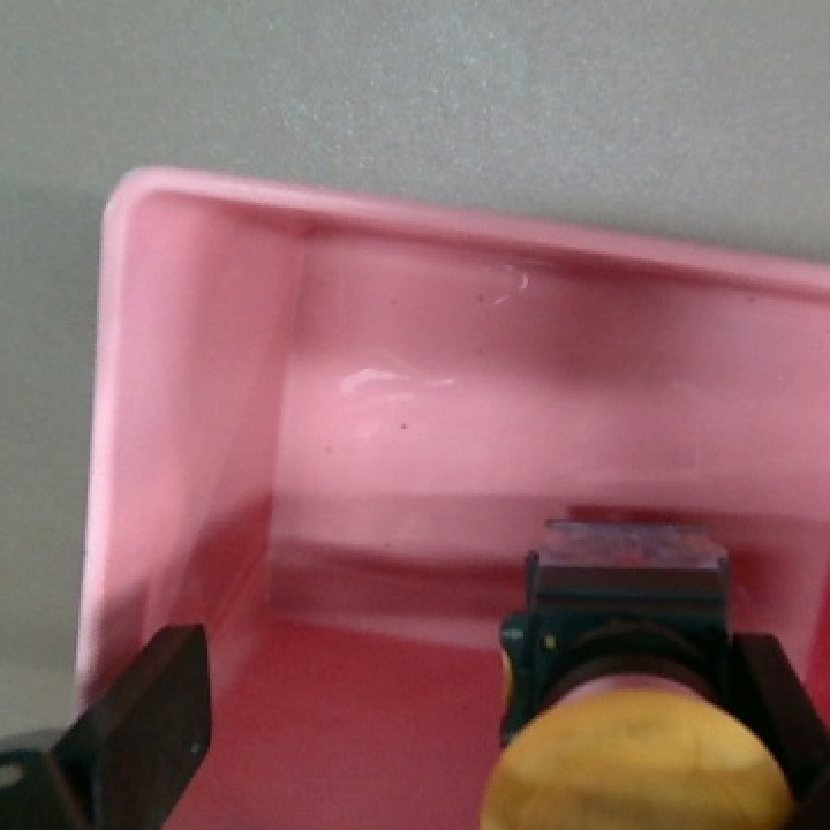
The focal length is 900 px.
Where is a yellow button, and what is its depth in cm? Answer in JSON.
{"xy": [632, 789], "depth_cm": 11.3}
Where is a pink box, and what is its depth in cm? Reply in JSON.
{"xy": [185, 443], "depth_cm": 15.0}
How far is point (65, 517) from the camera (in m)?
0.204
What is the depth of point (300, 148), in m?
0.192
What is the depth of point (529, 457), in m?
0.200
